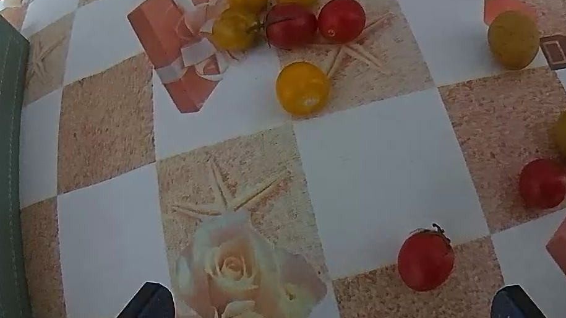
[request] What's the distance between the small red tomato at (424, 263) and the yellow tomato at (300, 84), in cm? Tell me briefly.
[reply] Estimated: 8.1 cm.
[request] In the real world, how wide is the small red tomato at (424, 263), in cm? Tell me briefly.
[reply] Roughly 2.1 cm.
[request] Compared to 1 cm, is the yellow tomato at (300, 84) wider? (yes/no)
[reply] Yes
[request] which of the yellow tomato at (300, 84) and the small red tomato at (424, 263) does the camera see from farther away
Answer in a sentence.
[reply] The yellow tomato is deeper.
